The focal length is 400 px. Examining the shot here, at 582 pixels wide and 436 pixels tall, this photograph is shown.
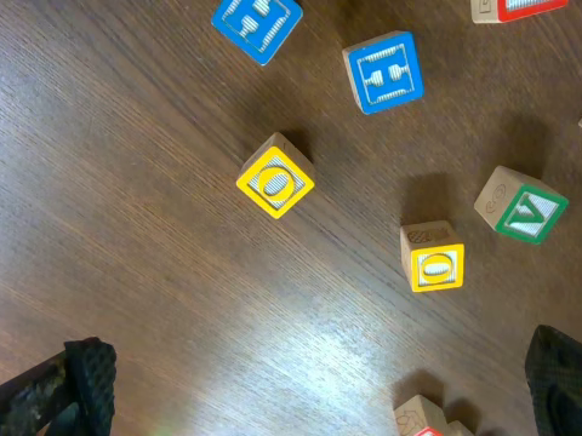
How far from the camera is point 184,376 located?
0.313 m

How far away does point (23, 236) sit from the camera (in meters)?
0.262

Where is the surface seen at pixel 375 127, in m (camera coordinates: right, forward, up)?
(0.048, 0.223, 0.051)

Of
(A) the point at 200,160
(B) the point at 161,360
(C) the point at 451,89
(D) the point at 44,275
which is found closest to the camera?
(C) the point at 451,89

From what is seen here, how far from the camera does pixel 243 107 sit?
22.1 cm

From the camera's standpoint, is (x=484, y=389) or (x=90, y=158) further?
(x=484, y=389)

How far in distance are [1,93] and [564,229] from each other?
1.133 feet

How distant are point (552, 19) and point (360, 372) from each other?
0.261 meters

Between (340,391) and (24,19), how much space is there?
318 millimetres

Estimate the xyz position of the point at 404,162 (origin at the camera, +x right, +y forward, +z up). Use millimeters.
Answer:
(67, 231, 33)

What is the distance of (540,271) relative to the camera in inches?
10.20

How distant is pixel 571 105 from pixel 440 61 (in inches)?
3.17

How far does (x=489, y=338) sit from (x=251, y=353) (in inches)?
7.03

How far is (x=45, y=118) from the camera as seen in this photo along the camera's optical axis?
0.228 m

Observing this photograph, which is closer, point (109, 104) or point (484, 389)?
point (109, 104)

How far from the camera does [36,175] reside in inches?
9.57

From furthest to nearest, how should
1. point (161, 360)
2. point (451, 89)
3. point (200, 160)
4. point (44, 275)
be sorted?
point (161, 360)
point (44, 275)
point (200, 160)
point (451, 89)

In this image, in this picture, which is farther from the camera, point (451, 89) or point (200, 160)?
point (200, 160)

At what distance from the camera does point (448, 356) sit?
0.295m

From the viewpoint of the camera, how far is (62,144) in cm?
23.4

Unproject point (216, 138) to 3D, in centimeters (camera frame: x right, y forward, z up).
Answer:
(-4.3, 22.9, 4.6)

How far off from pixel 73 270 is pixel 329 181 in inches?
7.22

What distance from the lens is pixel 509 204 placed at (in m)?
0.205
